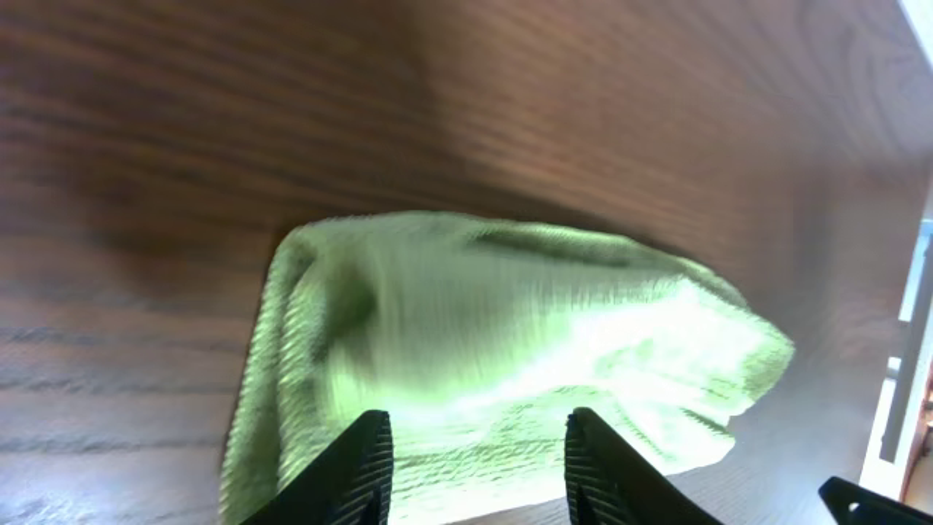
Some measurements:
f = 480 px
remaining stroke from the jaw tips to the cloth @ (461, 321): 5 cm
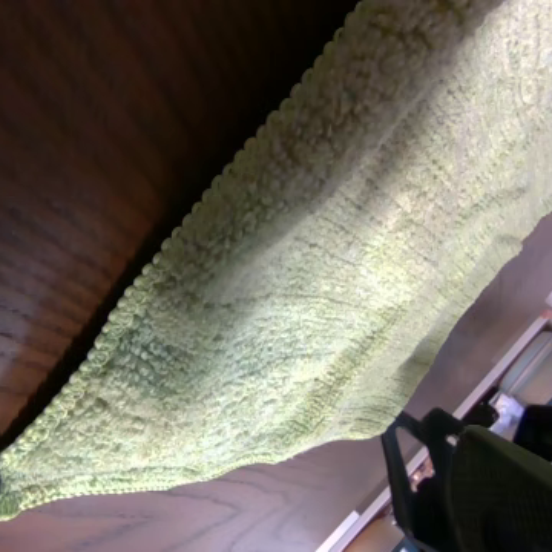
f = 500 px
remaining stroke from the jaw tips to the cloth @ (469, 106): 8 cm
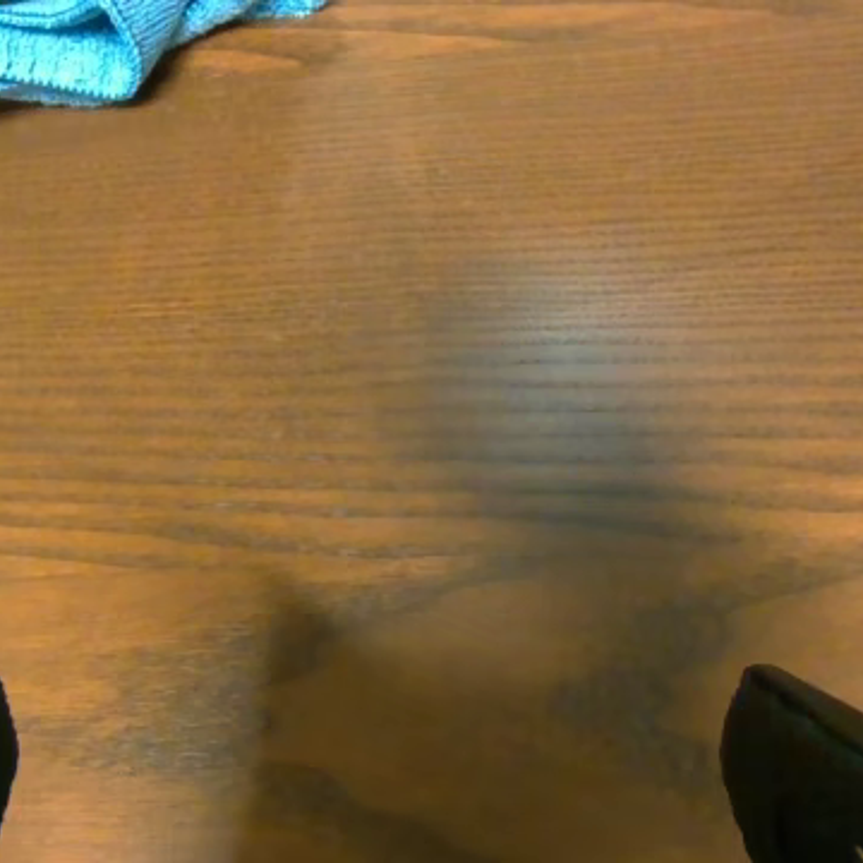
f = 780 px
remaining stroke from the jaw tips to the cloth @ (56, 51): 21 cm
